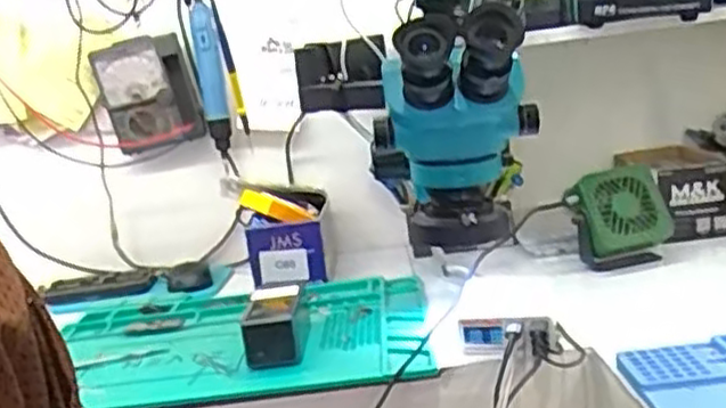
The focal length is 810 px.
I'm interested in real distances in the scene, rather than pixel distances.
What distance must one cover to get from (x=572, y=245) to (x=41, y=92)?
2.282 ft

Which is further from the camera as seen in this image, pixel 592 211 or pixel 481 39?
pixel 592 211

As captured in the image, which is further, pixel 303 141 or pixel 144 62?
pixel 303 141

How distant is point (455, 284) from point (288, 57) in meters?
0.354

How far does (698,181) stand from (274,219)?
528 millimetres

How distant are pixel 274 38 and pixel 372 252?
341mm

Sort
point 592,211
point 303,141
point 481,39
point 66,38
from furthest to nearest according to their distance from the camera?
point 303,141 > point 66,38 > point 592,211 > point 481,39

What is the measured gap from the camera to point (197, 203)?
1.092 metres

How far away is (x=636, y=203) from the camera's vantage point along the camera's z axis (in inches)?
36.95

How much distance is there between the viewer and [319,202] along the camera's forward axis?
104.3cm

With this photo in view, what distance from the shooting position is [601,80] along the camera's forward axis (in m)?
1.011

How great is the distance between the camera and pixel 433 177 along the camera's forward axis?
0.732m

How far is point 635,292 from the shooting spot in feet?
3.144

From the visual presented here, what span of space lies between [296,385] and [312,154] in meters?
0.474

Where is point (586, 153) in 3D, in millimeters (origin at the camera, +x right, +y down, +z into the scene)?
(314, -71, 1142)

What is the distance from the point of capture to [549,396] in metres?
0.727

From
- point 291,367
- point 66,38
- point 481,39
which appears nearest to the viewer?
point 481,39

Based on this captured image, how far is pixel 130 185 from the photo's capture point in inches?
43.93

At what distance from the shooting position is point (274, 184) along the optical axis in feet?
3.657

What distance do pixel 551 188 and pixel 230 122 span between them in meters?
0.485

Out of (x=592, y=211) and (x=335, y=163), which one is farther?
(x=335, y=163)

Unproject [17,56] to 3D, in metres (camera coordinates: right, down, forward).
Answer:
(-0.437, -0.187, 1.021)

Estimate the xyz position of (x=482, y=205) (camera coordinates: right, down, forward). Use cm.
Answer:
(11.1, 0.2, 75.2)
